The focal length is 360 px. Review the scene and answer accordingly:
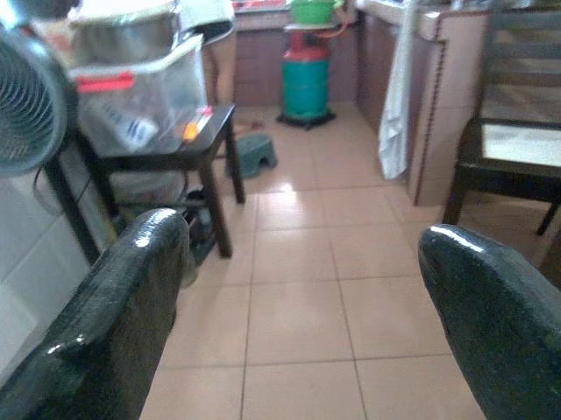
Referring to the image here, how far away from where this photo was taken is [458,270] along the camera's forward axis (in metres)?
0.083

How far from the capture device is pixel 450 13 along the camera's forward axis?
102.4 centimetres

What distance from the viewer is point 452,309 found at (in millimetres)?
86

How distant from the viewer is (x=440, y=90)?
114.6 cm

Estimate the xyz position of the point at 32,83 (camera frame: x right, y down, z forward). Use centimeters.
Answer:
(-40.4, -20.5, 57.5)

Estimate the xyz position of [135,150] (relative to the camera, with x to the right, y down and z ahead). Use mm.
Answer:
(-402, -161, 971)

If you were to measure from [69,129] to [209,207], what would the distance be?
0.496m

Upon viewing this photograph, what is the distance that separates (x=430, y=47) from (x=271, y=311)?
0.949 m

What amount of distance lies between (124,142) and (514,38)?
1.125 m

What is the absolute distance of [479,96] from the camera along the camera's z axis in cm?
105.8

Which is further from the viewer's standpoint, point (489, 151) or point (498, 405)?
point (489, 151)

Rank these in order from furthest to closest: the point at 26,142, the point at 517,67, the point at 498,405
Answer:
the point at 517,67, the point at 26,142, the point at 498,405

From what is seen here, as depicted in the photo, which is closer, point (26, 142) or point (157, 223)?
point (157, 223)

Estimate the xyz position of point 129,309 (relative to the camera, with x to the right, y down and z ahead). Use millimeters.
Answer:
(-27, 18, 63)

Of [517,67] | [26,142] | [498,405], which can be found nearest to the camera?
[498,405]

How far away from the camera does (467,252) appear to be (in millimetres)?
81

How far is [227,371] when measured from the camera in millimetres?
886

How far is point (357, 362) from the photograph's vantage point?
0.887 metres

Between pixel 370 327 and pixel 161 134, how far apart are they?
76.2 centimetres

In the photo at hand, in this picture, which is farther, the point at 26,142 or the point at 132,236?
the point at 26,142

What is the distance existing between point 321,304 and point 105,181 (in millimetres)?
709

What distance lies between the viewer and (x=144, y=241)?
0.078 metres

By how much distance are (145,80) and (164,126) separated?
0.407ft
